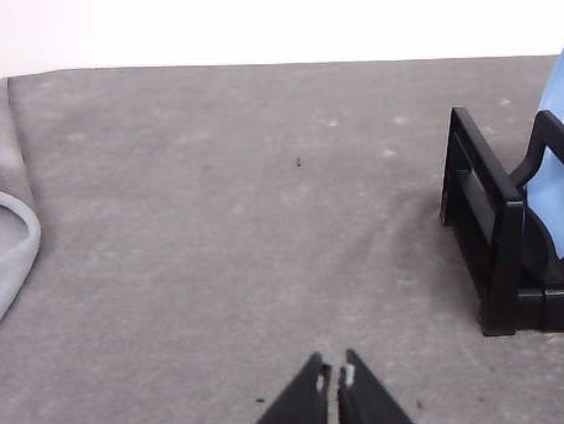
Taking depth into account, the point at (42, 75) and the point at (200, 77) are 200 millimeters apart.
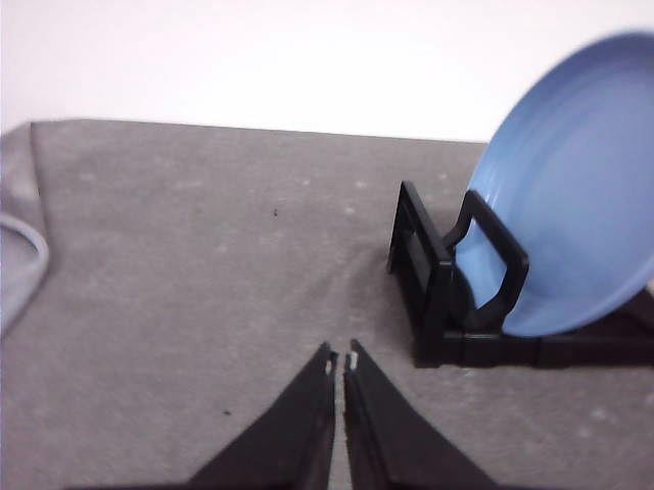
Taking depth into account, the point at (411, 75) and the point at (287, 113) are 187 millimeters apart.
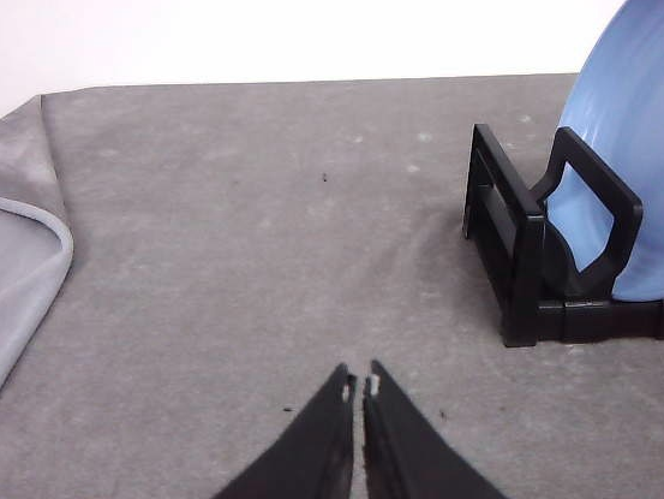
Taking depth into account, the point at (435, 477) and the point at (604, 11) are 704 millimeters apart.
